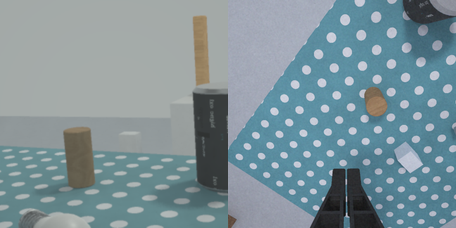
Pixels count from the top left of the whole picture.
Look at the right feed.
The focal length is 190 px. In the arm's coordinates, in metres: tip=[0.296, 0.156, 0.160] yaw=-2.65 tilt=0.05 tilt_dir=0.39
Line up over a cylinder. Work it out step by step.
Cylinder: pixel (375, 101)
Spot straight below the gripper: (351, 93)
Offset right in the image ≈ 0.037 m
Offset up in the image ≈ 0.005 m (measured parallel to the ground, though from here the point appears below the landing spot)
Image right, in the arm's axes = (cos(yaw), sin(yaw)) = (cos(-2.65), sin(-2.65)) = (-0.882, -0.472)
Image up, in the arm's axes = (-sin(yaw), cos(yaw)) = (0.472, -0.882)
Move = offset right · image right + offset up · image up = 0.037 · (-0.882, -0.472) + 0.005 · (0.472, -0.882) = (-0.030, -0.022) m
New position = tip + move = (0.296, 0.156) + (-0.030, -0.022) = (0.266, 0.134) m
Distance to move = √((-0.030)² + (-0.022)²) = 0.037 m
Lined up already (within 0.02 m)? 0.037 ≥ 0.02, so no
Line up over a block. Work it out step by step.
Block: pixel (408, 157)
Spot straight below the gripper: (351, 93)
Offset right in the image ≈ 0.106 m
Offset up in the image ≈ -0.112 m
Image right, in the arm's axes = (cos(yaw), sin(yaw)) = (cos(-2.65), sin(-2.65)) = (-0.882, -0.472)
Image up, in the arm's axes = (-sin(yaw), cos(yaw)) = (0.472, -0.882)
Move = offset right · image right + offset up · image up = 0.106 · (-0.882, -0.472) + (-0.112) · (0.472, -0.882) = (-0.146, 0.049) m
New position = tip + move = (0.296, 0.156) + (-0.146, 0.049) = (0.150, 0.205) m
Distance to move = √((-0.146)² + 0.049²) = 0.154 m
Lined up already (within 0.02 m)? 0.154 ≥ 0.02, so no
